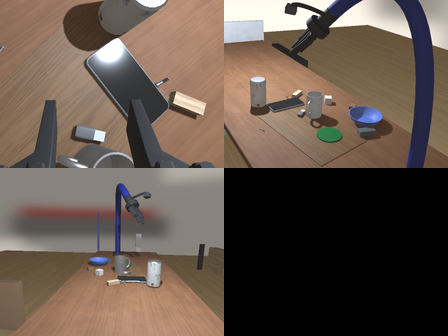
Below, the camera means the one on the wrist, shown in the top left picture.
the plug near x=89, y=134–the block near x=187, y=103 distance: 18.2 centimeters.
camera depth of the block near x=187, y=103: 50.2 centimeters.
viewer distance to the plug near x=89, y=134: 43.9 centimeters.
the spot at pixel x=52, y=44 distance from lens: 44.5 centimeters.
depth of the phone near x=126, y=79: 47.5 centimeters.
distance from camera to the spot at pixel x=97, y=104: 46.1 centimeters.
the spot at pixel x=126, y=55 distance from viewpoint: 48.1 centimeters.
